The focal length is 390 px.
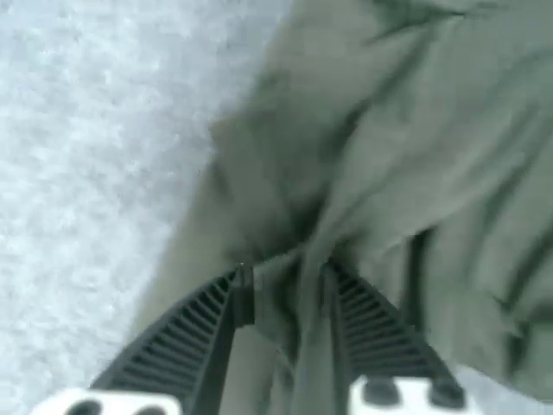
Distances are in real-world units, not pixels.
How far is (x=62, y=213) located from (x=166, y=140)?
2.40 inches

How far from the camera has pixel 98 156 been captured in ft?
0.596

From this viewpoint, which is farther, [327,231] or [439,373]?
[327,231]

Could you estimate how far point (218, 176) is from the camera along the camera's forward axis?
0.168 metres

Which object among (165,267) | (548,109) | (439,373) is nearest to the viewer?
(439,373)

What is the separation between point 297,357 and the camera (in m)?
0.157

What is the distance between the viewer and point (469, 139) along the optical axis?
14.7 centimetres

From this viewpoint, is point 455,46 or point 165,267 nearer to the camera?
point 455,46

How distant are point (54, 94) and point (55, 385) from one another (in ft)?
0.452

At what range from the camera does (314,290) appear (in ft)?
0.497

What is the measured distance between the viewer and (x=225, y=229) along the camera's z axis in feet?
0.533

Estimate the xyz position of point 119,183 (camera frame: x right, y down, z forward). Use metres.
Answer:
(-0.072, -0.011, 0.180)

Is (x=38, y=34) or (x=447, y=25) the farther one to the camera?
(x=38, y=34)

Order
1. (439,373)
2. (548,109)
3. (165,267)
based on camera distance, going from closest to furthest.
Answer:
(439,373), (548,109), (165,267)

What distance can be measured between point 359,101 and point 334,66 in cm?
1.7

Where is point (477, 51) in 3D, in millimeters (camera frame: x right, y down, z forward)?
(77, -60, 149)

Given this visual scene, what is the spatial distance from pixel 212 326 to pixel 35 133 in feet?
0.480

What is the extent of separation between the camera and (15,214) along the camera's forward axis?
0.187 metres

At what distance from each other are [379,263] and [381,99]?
0.063m

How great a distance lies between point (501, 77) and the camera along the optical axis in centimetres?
14.8

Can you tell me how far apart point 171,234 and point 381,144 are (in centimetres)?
9.9

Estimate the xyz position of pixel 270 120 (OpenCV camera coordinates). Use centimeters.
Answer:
(-0.2, -3.6, 16.1)

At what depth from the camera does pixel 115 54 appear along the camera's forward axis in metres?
0.181
